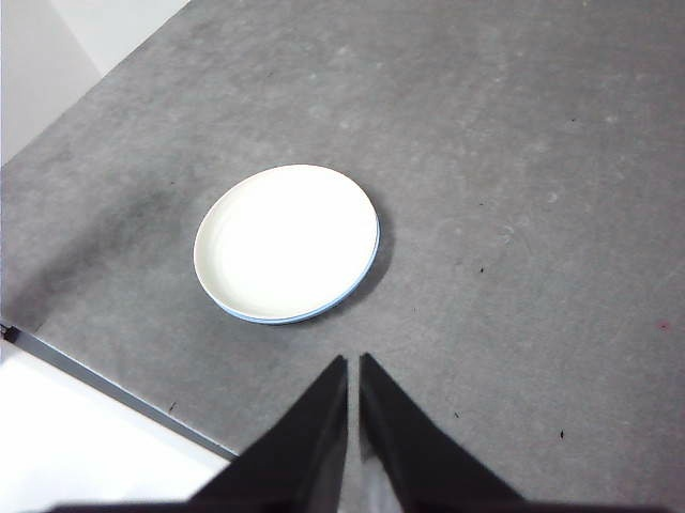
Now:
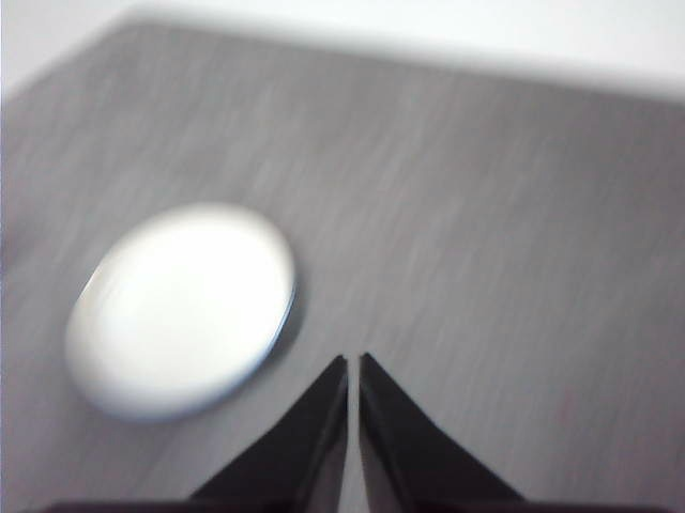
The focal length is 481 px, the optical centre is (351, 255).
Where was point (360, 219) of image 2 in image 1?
[441, 163]
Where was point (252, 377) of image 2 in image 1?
[344, 314]
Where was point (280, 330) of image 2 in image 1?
[368, 272]
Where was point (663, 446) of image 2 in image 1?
out of view
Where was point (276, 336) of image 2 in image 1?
[364, 277]
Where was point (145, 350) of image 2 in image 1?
[250, 290]
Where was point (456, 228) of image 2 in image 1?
[542, 167]
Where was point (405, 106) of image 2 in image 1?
[487, 41]
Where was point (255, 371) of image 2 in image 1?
[346, 309]
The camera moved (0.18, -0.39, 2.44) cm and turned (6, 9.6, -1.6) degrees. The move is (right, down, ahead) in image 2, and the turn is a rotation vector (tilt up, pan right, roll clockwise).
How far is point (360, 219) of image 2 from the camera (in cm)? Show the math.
In image 1: (441, 163)
Lens distortion: small
With the camera's turn undone = (441, 163) rotated by (-6, -9.6, 1.6) degrees = (360, 217)
Disparity in y = 217 - 219 = -2 px, too small to triangulate
Depth by eye: about 58.5 cm
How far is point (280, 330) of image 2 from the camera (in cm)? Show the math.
In image 1: (368, 272)
Lens distortion: small
With the camera's turn undone = (368, 272) rotated by (-6, -9.6, 1.6) degrees = (286, 323)
Disparity in y = 323 - 330 = -7 px, too small to triangulate
Depth by eye: about 47.3 cm
